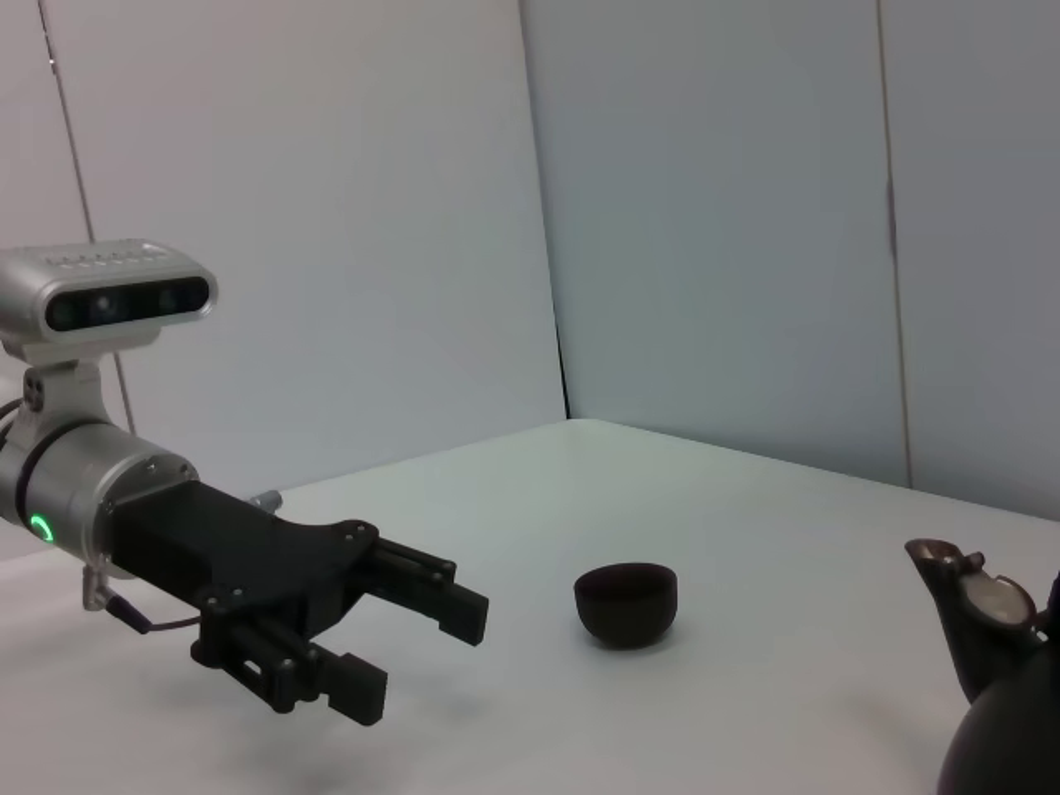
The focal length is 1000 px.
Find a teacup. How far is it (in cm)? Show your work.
Location: (628, 605)
Edges: (577, 606), (676, 606)
Size in pixels = 676 - 577 = 99 px
Actual size ≈ 4.8 cm
Distance from the camera = focal length * actual size / size in pixels = 1000 * 4.8 / 99 = 48.5 cm
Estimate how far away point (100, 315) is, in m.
0.41
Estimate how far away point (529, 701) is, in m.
0.45
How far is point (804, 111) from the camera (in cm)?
69.8
